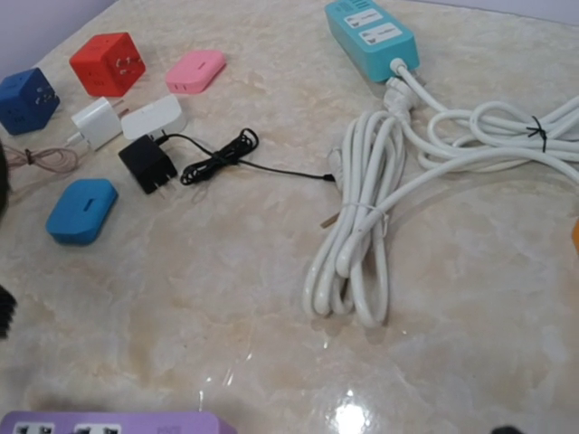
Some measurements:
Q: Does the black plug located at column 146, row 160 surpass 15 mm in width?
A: yes
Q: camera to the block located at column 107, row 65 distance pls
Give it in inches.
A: about 19.8 in
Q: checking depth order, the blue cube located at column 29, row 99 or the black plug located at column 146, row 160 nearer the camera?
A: the black plug
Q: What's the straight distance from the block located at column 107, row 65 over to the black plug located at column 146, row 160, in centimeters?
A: about 18.1 cm
